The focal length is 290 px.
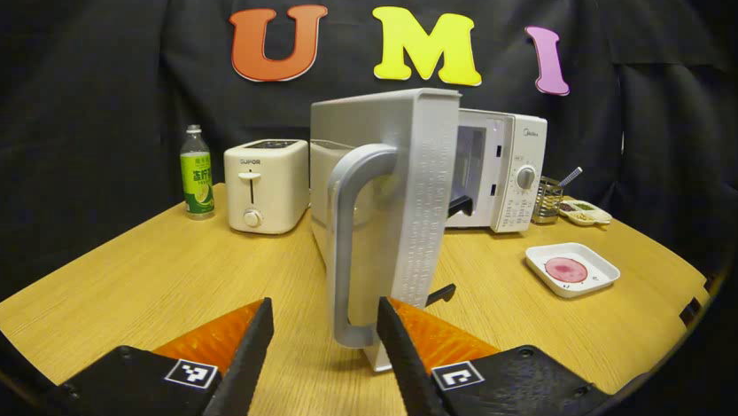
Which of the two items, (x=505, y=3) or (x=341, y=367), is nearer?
(x=341, y=367)

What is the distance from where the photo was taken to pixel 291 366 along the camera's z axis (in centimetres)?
20.4

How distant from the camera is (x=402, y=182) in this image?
0.141 m

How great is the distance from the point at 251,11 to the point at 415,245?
89.8cm

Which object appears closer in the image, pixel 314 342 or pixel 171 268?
pixel 314 342

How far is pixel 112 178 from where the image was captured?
528 millimetres

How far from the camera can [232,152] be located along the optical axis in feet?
1.301

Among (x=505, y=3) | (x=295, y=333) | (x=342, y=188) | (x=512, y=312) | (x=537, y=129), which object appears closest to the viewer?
(x=342, y=188)

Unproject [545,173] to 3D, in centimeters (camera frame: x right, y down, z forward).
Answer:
(60.3, -11.2, 82.4)

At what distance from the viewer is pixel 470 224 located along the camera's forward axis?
500 mm

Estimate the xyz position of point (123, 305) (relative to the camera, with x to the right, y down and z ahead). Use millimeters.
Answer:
(-266, 138, 210)

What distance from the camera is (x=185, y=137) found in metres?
0.699

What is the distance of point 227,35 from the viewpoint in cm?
61.4

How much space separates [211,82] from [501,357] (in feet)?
2.923

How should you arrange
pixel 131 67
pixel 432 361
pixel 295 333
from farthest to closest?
pixel 131 67
pixel 295 333
pixel 432 361

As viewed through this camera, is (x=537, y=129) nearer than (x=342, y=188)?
No

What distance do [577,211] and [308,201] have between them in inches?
25.63

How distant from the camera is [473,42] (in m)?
0.701

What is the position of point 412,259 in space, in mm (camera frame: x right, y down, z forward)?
(24, 32, 154)

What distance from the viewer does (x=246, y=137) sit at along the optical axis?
737mm

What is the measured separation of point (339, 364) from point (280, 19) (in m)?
0.913

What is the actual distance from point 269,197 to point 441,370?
0.395 meters

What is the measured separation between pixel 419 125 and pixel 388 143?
2.7 cm
